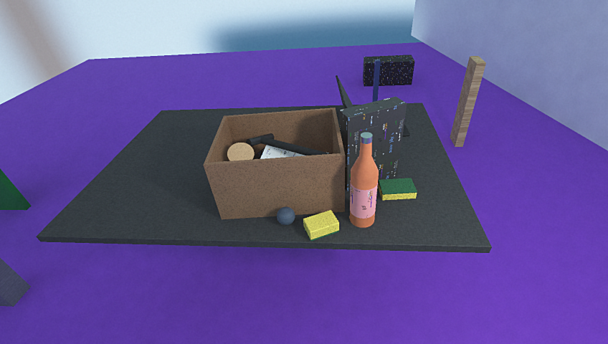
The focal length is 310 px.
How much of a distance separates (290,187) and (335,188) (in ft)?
0.44

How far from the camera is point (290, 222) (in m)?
0.95

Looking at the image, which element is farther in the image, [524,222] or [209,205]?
[524,222]

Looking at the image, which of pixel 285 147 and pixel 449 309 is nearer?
pixel 285 147

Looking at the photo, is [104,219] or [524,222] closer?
[104,219]

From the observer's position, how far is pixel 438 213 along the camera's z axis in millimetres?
961

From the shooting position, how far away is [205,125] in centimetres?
153.9

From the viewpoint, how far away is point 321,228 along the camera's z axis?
895mm

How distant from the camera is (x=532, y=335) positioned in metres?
1.41

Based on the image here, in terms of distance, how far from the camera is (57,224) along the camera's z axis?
1.05m

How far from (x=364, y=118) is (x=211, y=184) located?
0.50 metres

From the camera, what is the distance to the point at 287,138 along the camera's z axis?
3.815 ft

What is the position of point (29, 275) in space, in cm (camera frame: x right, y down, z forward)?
(-167.4, 63.2, 189.5)

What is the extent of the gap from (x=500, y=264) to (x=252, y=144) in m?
1.55

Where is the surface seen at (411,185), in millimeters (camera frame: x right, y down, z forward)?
(357, 44, 1026)

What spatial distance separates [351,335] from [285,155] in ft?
3.22

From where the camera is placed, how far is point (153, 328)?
5.156 feet
